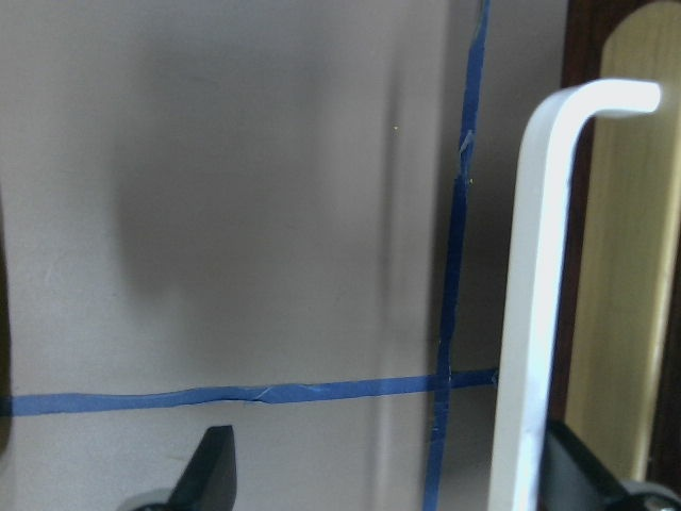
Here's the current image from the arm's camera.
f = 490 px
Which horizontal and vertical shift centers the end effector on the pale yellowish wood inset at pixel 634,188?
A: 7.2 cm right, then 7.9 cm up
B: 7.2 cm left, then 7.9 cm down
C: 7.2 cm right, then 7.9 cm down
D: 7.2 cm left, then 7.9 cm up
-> A: 7.2 cm right, then 7.9 cm up
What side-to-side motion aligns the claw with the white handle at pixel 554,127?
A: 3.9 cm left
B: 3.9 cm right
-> B: 3.9 cm right
